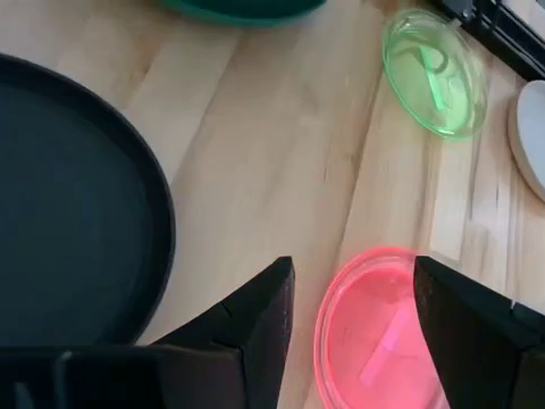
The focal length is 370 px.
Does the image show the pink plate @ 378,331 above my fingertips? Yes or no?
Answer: No.
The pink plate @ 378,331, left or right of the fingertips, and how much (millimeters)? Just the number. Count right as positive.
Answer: 34
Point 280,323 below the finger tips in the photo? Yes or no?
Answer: Yes.
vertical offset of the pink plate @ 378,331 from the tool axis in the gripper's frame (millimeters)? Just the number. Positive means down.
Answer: 145
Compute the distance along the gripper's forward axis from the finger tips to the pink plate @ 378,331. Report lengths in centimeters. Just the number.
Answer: 14.9
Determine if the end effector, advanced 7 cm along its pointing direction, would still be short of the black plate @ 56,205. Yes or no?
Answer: Yes.
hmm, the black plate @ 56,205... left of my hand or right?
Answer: left
